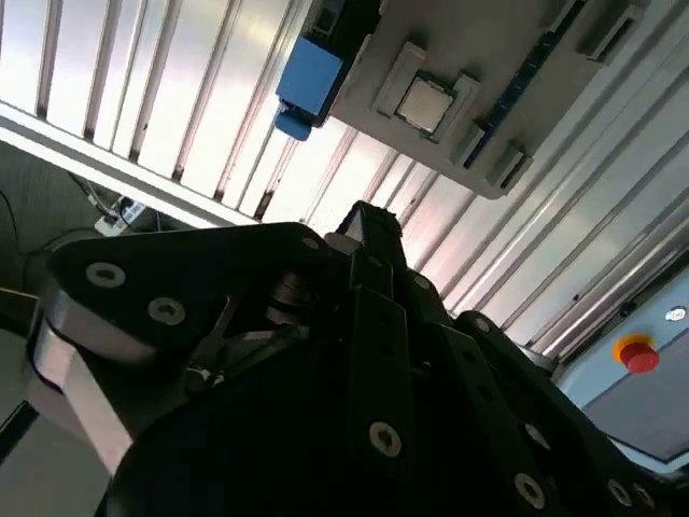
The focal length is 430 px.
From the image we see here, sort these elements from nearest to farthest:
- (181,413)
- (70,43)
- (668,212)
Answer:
(181,413) → (70,43) → (668,212)

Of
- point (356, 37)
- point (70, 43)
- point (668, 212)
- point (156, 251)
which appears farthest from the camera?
point (668, 212)

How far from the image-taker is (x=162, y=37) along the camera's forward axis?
1.073 ft

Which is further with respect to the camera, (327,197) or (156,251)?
(327,197)

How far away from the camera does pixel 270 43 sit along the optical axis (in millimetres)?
323

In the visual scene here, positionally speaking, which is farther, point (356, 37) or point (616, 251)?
point (616, 251)

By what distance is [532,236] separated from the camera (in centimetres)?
39.6

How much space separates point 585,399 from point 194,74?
0.49m

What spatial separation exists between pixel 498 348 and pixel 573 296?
0.37 m

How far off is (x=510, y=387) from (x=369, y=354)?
0.154ft

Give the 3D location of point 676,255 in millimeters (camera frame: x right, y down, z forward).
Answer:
(315, -1, 398)

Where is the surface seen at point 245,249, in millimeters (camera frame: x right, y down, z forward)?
(-22, -2, 99)

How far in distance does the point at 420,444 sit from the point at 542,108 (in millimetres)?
326

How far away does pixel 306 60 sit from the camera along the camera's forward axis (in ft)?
0.59

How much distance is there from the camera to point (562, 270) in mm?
415

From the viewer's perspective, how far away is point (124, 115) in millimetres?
357

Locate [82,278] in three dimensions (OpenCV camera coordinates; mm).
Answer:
(-44, 4, 71)

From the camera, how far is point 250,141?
36.4 cm

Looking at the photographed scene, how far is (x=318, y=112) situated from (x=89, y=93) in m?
0.26

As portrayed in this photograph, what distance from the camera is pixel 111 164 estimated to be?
0.38 metres

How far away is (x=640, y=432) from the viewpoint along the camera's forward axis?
0.48 metres

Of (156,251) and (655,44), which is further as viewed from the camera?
(655,44)

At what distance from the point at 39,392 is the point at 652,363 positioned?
1.544 feet
